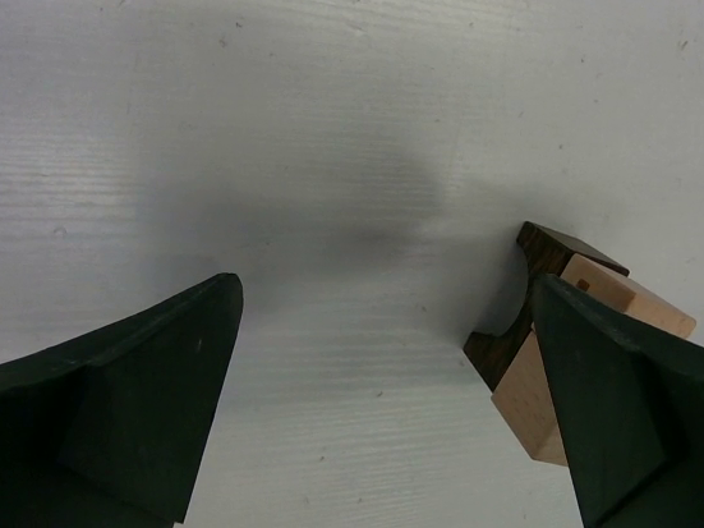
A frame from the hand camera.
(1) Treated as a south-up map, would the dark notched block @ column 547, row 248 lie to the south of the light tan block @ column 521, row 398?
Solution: yes
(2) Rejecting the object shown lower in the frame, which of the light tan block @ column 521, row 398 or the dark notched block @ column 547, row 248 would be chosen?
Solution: the dark notched block
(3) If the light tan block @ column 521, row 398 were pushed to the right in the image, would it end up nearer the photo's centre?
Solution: no
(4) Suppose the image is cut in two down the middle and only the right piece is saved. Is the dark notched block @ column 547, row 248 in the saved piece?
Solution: yes
